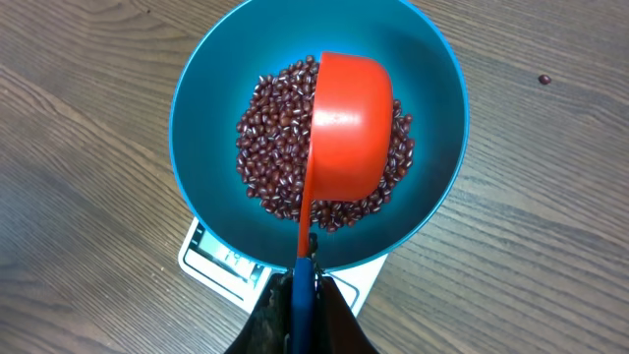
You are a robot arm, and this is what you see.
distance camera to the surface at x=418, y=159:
21.0cm
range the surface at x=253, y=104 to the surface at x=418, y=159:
12.4cm
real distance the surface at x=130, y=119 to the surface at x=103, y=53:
8.4cm
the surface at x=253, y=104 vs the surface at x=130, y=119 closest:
the surface at x=253, y=104
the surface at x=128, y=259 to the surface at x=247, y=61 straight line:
21.4cm
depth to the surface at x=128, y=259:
29.5cm
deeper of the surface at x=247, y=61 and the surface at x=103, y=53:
the surface at x=103, y=53
